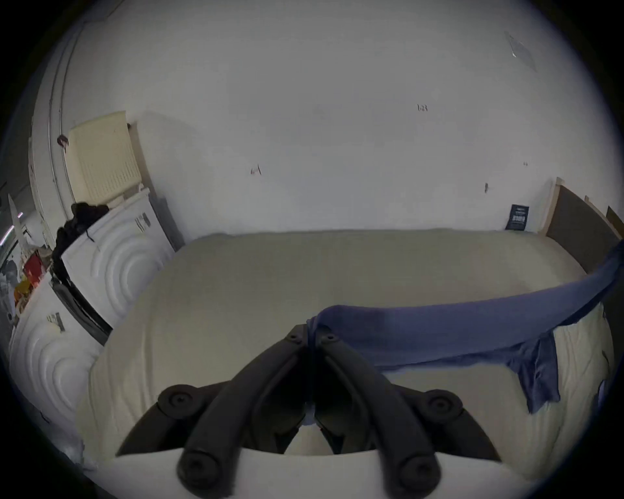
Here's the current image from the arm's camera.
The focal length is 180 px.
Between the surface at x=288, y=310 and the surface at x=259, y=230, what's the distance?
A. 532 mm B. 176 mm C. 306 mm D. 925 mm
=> A.
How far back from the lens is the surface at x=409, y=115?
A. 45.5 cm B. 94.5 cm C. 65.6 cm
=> A.
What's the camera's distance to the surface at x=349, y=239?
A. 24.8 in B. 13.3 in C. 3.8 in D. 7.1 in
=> A.
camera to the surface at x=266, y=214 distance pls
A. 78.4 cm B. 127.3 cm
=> A.
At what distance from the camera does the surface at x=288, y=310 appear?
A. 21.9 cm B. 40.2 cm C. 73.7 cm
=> B.
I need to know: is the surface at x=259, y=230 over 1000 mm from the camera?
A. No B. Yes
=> A.
